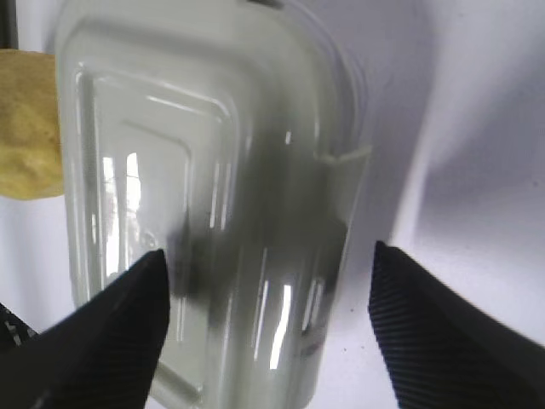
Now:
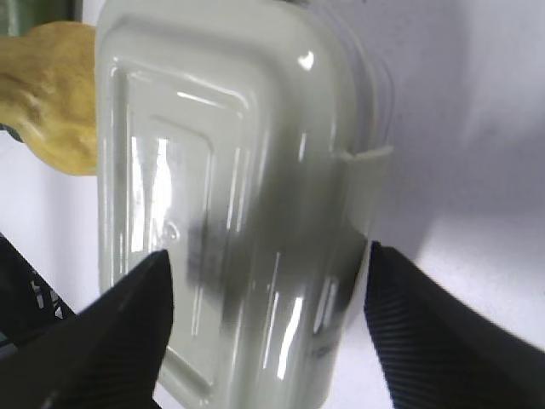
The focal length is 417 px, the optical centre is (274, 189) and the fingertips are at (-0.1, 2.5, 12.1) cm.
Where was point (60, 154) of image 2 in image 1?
[7, 180]
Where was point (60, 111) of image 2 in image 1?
[2, 136]
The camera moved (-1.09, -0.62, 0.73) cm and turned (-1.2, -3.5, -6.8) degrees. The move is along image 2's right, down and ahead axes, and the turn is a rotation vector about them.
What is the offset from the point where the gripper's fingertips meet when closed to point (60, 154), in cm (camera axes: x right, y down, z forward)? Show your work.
In image 1: (7, 180)
Lens distortion: small
With the camera's turn undone = (7, 180) rotated by (1.2, 3.5, 6.8) degrees = (45, 143)
Parallax in x = 45 - 60 = -15 px
Pixels from centre = 45 - 274 = -229 px
Depth = (focal length * move right - pixels from centre * move ahead) / parallax = (417 * (-1.09) - (-229) * 0.73) / (-15) = (-454.53 - (-167.17)) / (-15) = -287.36 / (-15) = 19.2 cm
Right of the camera: about -9.7 cm
Down from the camera: about -1.6 cm
Offset = (right, down, depth) - fingertips = (-9.7, -1.6, 19.2) - (-0.1, 2.5, 12.1) = (-9.6, -4.1, 7.1) cm
Would the fingertips close on that exact spot? no
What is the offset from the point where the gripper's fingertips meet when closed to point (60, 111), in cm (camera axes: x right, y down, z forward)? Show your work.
In image 1: (2, 136)
Lens distortion: small
With the camera's turn undone = (2, 136) rotated by (1.2, 3.5, 6.8) degrees = (44, 100)
Parallax in x = 44 - 60 = -16 px
Pixels from centre = 44 - 274 = -230 px
Depth = (focal length * move right - pixels from centre * move ahead) / parallax = (417 * (-1.09) - (-230) * 0.73) / (-16) = (-454.53 - (-167.9)) / (-16) = -286.63 / (-16) = 17.9 cm
Right of the camera = (x - centre x) * depth / focal length = (60 - 274) * 17.9 / 417 = -9.2 cm
Down from the camera = (y - centre y) * depth / focal length = (111 - 189) * 17.9 / 417 = -3.3 cm
Offset = (right, down, depth) - fingertips = (-9.2, -3.3, 17.9) - (-0.1, 2.5, 12.1) = (-9.1, -5.8, 5.8) cm
Would the fingertips close on that exact spot? no
